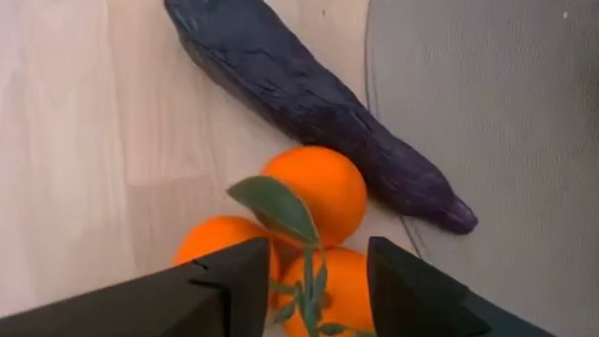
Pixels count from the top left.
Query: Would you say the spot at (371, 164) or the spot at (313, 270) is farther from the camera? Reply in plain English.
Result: It would be the spot at (371, 164).
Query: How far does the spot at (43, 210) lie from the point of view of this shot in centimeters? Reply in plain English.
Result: Approximately 19.1 cm.
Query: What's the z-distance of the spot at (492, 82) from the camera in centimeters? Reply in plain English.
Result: Roughly 19.8 cm from the viewpoint.
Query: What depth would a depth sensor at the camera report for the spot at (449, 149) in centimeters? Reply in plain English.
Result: Estimated at 19.3 cm.
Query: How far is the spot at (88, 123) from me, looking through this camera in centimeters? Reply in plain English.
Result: Looks like 19.7 cm.
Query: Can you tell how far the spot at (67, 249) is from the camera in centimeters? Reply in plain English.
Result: About 18.9 cm from the camera.
